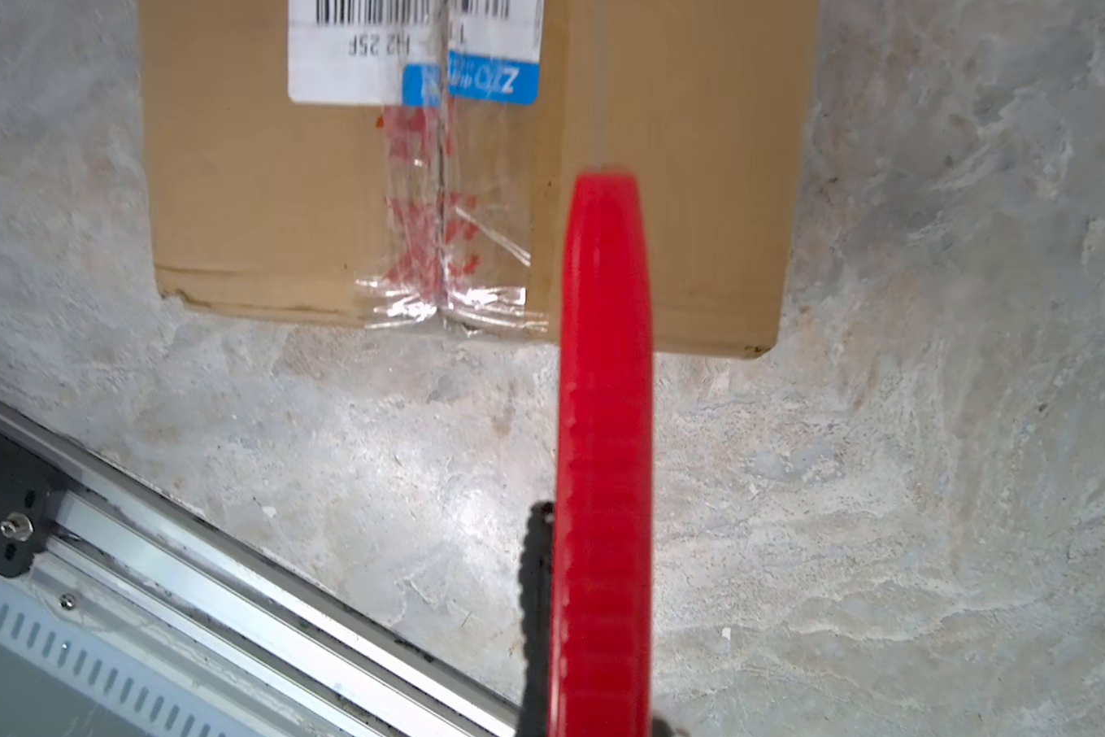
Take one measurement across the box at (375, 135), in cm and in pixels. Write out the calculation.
True size ≈ 20.1 cm
Opposite edges: (145, 135), (800, 135)
Apparent size = 800 - 145 = 655 px
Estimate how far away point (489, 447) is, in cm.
30.9
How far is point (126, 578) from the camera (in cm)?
33.8
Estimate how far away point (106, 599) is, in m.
0.334
